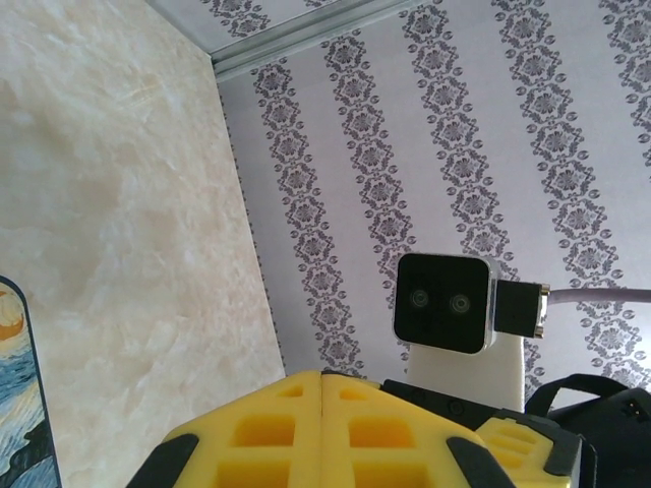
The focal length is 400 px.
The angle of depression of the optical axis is 13 deg.
